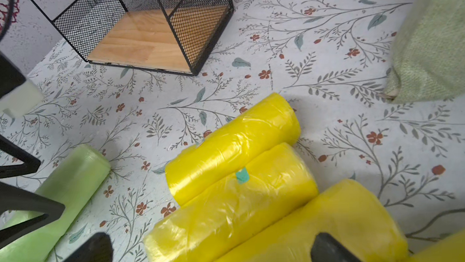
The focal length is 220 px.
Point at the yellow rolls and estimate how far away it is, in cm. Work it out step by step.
Pixel: (232, 147)
Endpoints: (170, 190), (293, 111)
Span in the image = √((293 - 170)² + (190 - 111)²) = 146 px
Physical span ≈ 13.4 cm
Distance from the camera = focal length · physical span / span in the image = 220 · 13.4 / 146 = 20.2 cm
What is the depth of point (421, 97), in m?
0.207
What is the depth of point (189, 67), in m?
0.332
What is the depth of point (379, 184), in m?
0.188
